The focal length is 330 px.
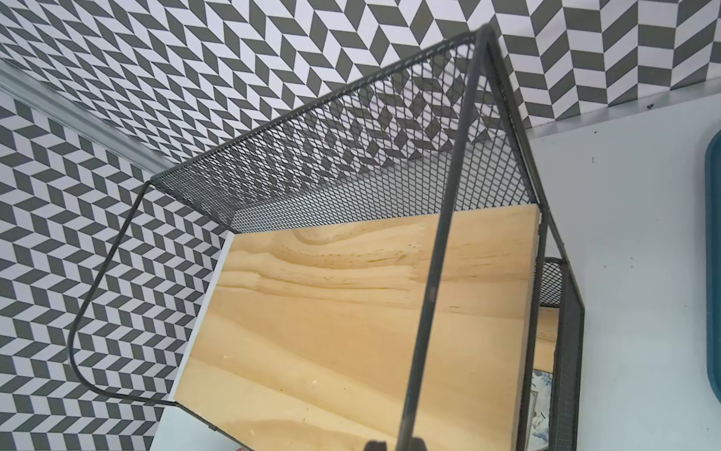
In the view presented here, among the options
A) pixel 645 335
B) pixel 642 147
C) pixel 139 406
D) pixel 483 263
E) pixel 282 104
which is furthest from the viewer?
pixel 139 406

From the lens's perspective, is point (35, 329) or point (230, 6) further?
point (35, 329)

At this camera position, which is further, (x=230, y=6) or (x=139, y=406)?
(x=139, y=406)

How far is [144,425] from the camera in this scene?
65.4cm

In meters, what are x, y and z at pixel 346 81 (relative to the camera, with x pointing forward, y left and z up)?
(0.418, 0.016, 0.159)

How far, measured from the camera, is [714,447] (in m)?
0.204

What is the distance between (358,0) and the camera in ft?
1.111

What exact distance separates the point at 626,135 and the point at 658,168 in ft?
0.154

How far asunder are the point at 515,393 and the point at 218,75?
19.20 inches

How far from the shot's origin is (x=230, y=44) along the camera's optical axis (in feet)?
1.364

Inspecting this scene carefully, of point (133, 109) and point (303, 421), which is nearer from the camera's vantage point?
point (303, 421)

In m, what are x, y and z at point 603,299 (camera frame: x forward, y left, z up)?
(0.280, -0.210, -0.060)

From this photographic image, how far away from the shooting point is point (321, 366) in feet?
0.600

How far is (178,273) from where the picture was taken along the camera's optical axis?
73.2 centimetres

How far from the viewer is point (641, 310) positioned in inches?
10.29

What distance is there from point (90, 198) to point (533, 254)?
746mm

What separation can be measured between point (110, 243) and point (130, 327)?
15.8cm

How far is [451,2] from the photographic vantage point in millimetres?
319

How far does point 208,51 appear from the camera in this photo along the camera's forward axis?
0.433 metres

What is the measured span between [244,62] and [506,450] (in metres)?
0.459

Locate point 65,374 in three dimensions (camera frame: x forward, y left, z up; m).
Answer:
(0.567, 0.519, -0.246)

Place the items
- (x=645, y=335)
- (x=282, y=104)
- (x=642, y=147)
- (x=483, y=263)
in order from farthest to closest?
(x=282, y=104)
(x=642, y=147)
(x=645, y=335)
(x=483, y=263)

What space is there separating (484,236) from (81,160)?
28.77 inches
